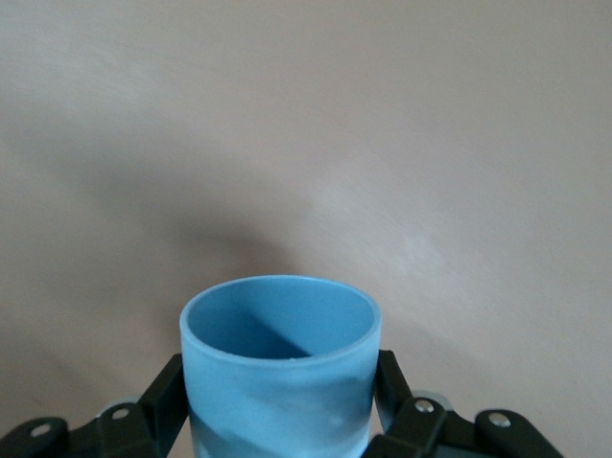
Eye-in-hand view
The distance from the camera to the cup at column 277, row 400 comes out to 11.9 centimetres.
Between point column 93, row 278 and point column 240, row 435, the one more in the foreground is point column 240, row 435.
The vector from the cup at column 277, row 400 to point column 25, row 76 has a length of 30.9 centimetres.
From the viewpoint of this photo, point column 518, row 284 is 27.7 centimetres away.
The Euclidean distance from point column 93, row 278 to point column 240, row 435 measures 21.4 centimetres.
